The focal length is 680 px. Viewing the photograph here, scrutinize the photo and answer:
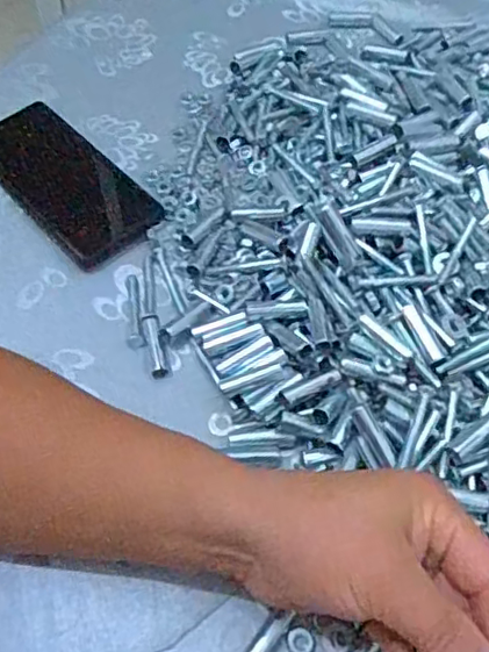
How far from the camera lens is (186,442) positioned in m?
0.33

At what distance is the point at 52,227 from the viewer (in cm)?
49.6

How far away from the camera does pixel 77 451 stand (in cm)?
33.2

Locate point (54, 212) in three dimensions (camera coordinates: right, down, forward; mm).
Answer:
(-144, -86, 501)

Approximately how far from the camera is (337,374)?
415 mm

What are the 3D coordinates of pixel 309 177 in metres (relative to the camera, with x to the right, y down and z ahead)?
(0.048, -0.112, 0.509)

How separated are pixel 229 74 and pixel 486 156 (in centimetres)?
22.2

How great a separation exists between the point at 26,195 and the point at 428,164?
0.30m

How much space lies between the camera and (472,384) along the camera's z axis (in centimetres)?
41.7

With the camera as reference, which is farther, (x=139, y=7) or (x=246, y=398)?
(x=139, y=7)

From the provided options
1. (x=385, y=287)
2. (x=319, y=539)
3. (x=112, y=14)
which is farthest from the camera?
(x=112, y=14)

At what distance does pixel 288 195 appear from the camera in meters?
0.49

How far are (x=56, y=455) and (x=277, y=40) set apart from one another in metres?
0.44

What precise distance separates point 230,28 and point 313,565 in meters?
0.51

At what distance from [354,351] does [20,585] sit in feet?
0.76

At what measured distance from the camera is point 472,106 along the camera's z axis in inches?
21.12

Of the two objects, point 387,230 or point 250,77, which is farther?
point 250,77

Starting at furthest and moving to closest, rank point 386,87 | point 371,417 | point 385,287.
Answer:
1. point 386,87
2. point 385,287
3. point 371,417

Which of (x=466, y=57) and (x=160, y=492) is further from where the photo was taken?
(x=466, y=57)

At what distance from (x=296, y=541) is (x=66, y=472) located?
115 millimetres

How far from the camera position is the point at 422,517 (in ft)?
0.99

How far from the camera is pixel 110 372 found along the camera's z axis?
0.44m

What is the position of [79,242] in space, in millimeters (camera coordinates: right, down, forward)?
(-121, -61, 488)
